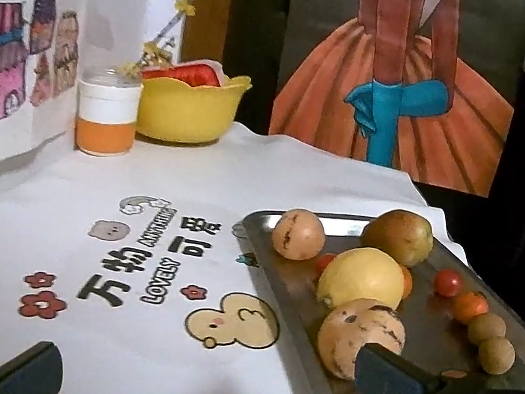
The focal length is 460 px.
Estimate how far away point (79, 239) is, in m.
0.374
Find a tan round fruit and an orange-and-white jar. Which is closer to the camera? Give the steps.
Tan round fruit: pixel (298, 234), depth: about 38.1 cm
Orange-and-white jar: pixel (109, 95), depth: about 54.9 cm
Compare the depths: 38.1 < 54.9
Closer to the camera: tan round fruit
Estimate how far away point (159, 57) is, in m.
0.620
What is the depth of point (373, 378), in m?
0.126
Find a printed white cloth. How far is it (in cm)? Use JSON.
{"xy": [123, 262], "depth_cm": 35.1}
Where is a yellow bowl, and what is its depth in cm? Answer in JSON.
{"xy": [174, 111], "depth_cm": 62.6}
